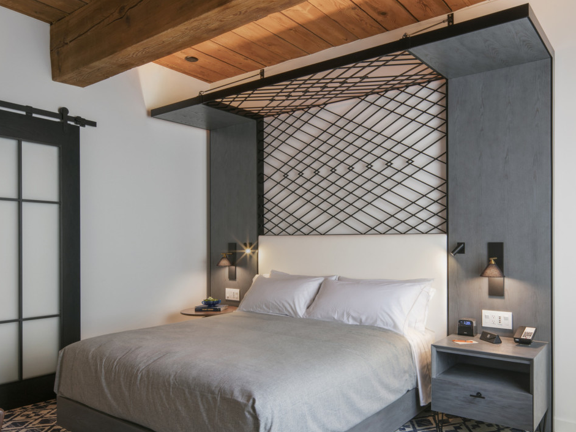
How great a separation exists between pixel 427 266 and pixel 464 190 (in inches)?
24.7

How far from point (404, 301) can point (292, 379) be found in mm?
1477

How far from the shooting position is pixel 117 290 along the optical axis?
4271 mm

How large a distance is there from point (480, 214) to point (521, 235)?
0.29 metres

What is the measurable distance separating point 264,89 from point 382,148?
1.07 metres

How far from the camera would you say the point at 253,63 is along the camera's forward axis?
15.6 feet

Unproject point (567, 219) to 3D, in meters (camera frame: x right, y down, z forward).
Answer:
(1.73, 0.01, 3.42)

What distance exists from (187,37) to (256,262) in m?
2.46

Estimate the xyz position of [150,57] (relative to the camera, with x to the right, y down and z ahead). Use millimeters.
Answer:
(-927, -1070, 3278)

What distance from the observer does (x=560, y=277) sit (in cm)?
344

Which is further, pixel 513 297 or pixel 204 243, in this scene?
pixel 204 243

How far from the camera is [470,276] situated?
3.74 metres

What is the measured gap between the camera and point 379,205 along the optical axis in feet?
13.9

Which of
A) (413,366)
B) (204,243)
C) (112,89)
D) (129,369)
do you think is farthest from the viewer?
(204,243)

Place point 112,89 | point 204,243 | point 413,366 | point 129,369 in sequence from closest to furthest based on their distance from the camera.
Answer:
point 129,369 → point 413,366 → point 112,89 → point 204,243

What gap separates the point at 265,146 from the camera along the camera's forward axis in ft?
16.0

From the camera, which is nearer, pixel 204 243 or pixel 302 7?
pixel 302 7

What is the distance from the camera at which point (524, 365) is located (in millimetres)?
3581

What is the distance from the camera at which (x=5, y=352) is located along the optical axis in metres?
3.46

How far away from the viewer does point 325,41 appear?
426 centimetres

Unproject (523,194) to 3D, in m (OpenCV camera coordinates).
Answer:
(1.52, -0.15, 3.54)

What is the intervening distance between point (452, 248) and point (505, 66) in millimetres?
1288

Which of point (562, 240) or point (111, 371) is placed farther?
point (562, 240)
